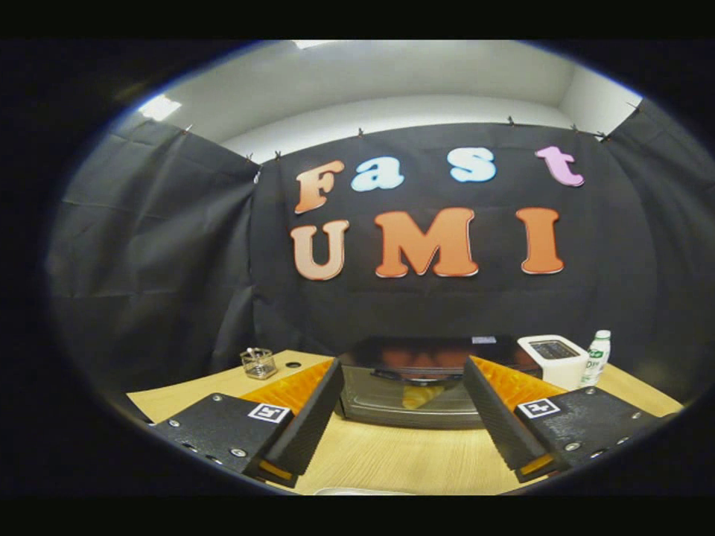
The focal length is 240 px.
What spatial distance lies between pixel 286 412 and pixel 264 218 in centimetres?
130.0

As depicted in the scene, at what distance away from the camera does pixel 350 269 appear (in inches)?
39.90

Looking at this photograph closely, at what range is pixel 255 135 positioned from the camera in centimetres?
177.7

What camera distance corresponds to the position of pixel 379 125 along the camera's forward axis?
1.293 meters

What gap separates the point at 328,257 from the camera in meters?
1.064

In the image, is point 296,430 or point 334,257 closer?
point 296,430

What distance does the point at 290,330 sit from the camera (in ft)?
3.797

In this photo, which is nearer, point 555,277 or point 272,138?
point 555,277

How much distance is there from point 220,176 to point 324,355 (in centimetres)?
117.3

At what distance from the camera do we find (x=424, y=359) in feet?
1.351

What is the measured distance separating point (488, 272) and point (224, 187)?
1340 mm

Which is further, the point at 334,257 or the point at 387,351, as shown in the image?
the point at 334,257

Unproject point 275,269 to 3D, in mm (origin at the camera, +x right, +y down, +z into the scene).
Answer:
(-415, 7, 1189)

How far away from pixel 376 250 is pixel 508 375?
0.880 metres

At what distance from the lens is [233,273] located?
1172 mm

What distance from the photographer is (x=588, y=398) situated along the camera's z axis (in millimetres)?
48

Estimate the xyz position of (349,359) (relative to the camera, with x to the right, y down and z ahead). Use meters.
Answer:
(-0.020, 0.193, 0.426)
